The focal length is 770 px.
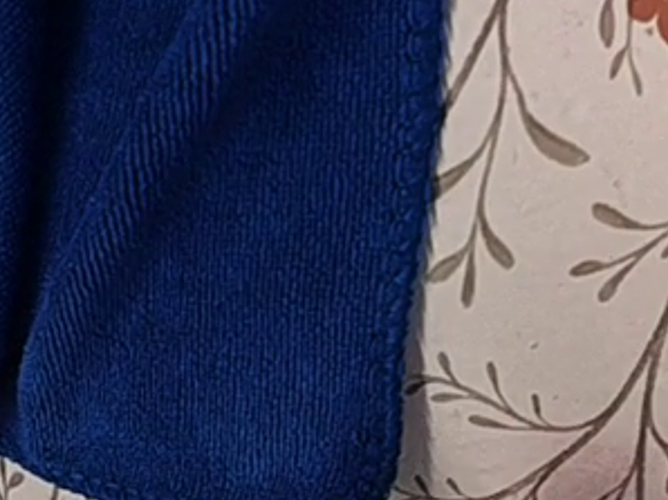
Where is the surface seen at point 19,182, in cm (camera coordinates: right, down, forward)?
(-5.5, -1.1, 12.6)

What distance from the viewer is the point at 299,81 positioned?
0.364 ft

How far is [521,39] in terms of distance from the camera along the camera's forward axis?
0.334 feet

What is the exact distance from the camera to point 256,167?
116mm

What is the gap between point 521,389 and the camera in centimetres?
11.0

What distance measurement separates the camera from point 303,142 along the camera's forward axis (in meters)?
0.11

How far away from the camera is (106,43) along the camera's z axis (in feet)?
0.41

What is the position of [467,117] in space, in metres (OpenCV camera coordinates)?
(0.019, -0.019, 0.106)

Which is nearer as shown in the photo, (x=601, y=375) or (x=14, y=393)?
(x=601, y=375)

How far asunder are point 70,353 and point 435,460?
65 millimetres

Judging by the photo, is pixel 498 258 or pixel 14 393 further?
pixel 14 393

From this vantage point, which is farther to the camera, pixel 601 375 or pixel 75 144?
pixel 75 144

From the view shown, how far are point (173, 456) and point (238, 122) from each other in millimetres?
61

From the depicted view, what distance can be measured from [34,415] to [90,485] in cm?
1.7

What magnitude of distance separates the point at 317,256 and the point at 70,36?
0.06 meters

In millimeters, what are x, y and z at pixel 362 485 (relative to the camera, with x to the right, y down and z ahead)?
(4, 37, 117)

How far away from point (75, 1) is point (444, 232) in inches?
2.93

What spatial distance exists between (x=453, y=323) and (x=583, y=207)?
0.03 meters

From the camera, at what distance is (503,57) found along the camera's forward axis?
0.10 metres

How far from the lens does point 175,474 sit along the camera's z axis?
0.430 ft

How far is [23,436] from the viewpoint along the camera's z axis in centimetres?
13.9
